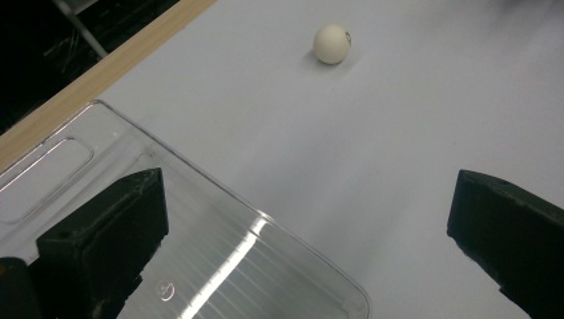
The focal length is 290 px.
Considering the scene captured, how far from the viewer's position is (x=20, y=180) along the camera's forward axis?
316 millimetres

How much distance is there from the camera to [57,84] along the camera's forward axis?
1.219m

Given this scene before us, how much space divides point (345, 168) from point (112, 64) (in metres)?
0.383

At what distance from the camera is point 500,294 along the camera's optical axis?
0.641 feet

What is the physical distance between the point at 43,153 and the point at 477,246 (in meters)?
0.291

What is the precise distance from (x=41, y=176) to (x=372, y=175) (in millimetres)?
348

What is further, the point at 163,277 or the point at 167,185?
the point at 167,185

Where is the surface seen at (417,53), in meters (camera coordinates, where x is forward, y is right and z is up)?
(0.321, 0.151, 0.119)

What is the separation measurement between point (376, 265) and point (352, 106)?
15.6 cm

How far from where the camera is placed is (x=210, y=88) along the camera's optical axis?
345mm

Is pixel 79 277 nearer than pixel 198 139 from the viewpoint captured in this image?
Yes

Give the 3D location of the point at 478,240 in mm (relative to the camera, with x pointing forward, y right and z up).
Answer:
(78, 54, -22)

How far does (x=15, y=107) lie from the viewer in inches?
53.13

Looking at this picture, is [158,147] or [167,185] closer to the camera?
[167,185]

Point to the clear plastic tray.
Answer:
[219,265]

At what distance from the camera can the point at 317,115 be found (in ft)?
0.978

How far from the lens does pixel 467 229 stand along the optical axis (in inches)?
3.21

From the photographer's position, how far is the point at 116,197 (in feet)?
0.230
